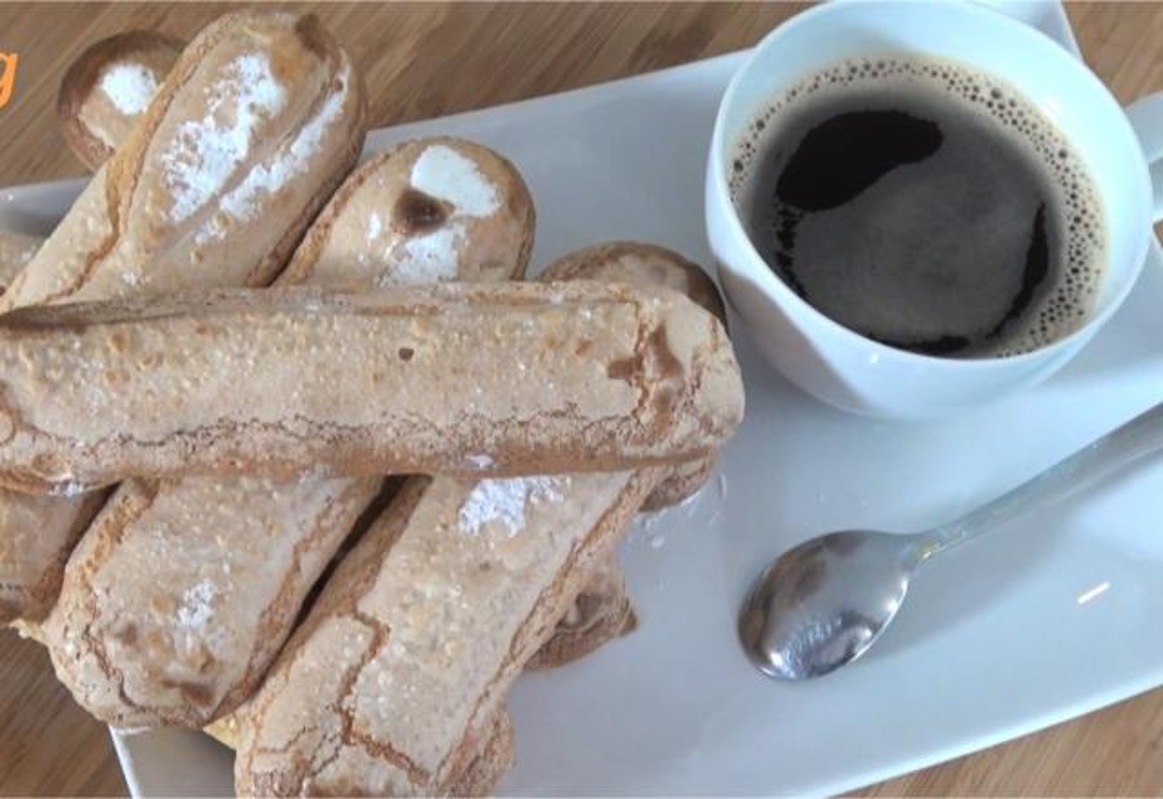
With the point at (x=393, y=347) as zero, what's the depth of the black coffee at (x=924, y=209)?
[A] 59mm
[B] 42mm
Answer:
[A] 59mm
Compare the depth of the point at (x=767, y=538) and the point at (x=471, y=356); which is closer to the camera?
[A] the point at (x=471, y=356)
[B] the point at (x=767, y=538)
Answer:
[A] the point at (x=471, y=356)
Any idea how far the spoon bowl at (x=825, y=601) is from the ladyfinger biscuit at (x=248, y=505)?
[A] 266mm
[B] 179mm
[C] 121mm
[D] 82mm
Answer:
[C] 121mm
distance the point at (x=767, y=538) and the black coffee at (x=924, y=209)
[A] 112mm
[B] 49mm
[C] 169mm
[D] 74mm
Answer:
[D] 74mm
